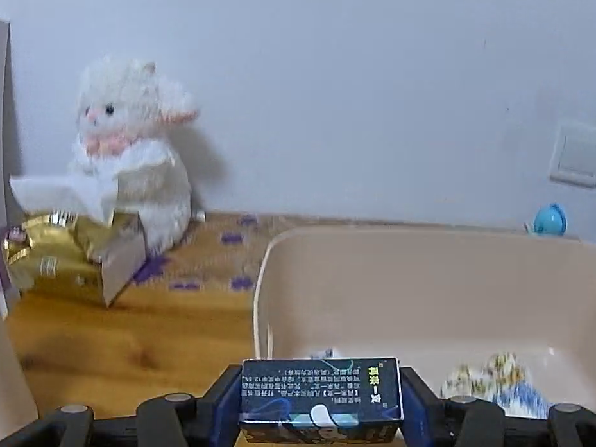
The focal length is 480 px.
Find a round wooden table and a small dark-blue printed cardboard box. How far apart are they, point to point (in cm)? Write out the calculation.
Round wooden table: pixel (142, 338), depth ~ 41.7 cm
Small dark-blue printed cardboard box: pixel (320, 401), depth ~ 13.5 cm
Difference across the image ~ 16.8 cm
Depth difference = 41.7 - 13.5 = 28.2 cm
Total distance = sqrt(difference across the image**2 + depth difference**2) = sqrt(16.8**2 + 28.2**2) = 32.8 cm
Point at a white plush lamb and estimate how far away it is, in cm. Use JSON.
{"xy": [129, 152], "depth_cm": 49.2}
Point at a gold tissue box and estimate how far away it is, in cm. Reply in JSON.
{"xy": [77, 255], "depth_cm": 44.2}
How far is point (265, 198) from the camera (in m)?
0.663
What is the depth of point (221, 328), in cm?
44.2
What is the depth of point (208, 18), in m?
0.538
